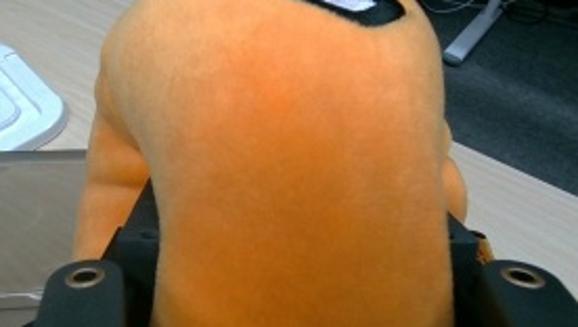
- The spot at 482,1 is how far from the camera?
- Its depth is about 194.1 centimetres.
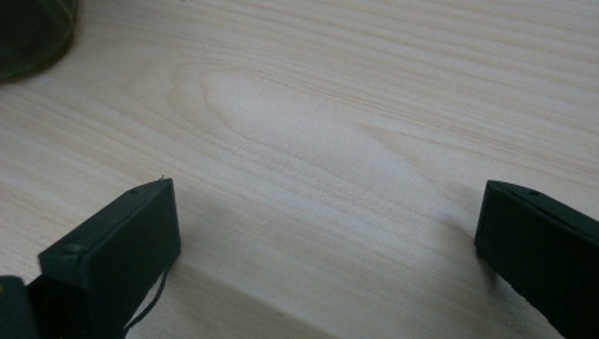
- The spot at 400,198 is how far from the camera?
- Its depth is about 10.6 centimetres.
